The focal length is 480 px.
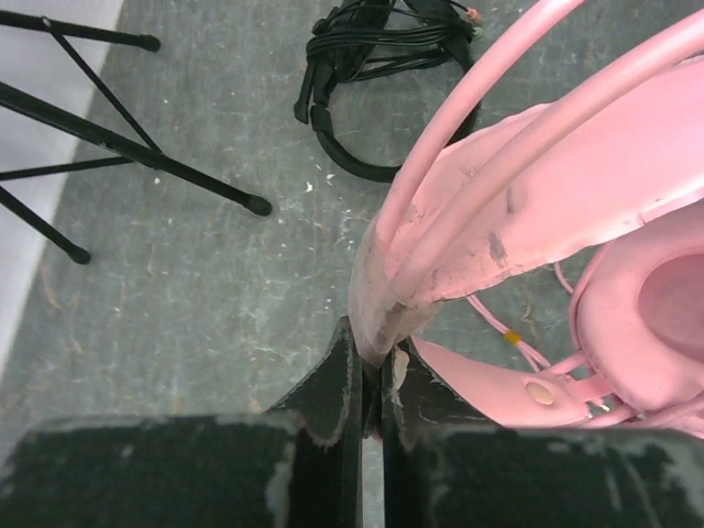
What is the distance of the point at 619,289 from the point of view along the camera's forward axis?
187 millimetres

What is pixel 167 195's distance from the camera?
0.563 metres

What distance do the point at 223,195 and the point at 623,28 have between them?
0.390m

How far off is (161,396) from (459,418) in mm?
524

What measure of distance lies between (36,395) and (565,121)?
699 millimetres

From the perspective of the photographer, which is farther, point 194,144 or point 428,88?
point 194,144

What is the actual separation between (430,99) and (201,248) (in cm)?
29.0

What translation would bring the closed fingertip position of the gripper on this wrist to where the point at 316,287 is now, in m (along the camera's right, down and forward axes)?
(-0.042, 0.004, 0.325)

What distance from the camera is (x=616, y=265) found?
19.1 cm

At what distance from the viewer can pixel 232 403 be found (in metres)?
0.495

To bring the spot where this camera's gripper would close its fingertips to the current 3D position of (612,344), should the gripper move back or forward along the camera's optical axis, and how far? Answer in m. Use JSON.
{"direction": "forward", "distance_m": 0.033}

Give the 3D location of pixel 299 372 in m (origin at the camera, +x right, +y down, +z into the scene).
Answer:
(-0.051, 0.106, 0.470)

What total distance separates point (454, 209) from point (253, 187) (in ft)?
1.488

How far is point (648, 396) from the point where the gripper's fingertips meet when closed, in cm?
10.9

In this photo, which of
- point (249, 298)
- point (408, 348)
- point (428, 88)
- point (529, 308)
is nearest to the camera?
point (408, 348)

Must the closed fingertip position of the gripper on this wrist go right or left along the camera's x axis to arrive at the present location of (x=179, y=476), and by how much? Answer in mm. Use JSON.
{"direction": "left", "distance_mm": 19}

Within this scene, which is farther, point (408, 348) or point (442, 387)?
point (408, 348)

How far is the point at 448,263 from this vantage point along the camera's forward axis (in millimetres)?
100

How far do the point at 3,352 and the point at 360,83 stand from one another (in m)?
0.566

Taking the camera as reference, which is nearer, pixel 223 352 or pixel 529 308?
pixel 529 308

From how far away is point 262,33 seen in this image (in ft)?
1.771

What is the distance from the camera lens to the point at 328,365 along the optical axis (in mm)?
102

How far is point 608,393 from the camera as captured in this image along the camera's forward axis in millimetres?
183

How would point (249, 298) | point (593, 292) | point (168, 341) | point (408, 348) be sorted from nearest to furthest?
1. point (408, 348)
2. point (593, 292)
3. point (249, 298)
4. point (168, 341)

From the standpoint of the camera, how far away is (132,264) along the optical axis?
0.570 meters

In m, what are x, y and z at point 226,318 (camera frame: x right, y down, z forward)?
(-0.132, 0.057, 0.511)

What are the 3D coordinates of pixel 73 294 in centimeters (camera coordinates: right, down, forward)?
(-34.2, 3.7, 60.2)
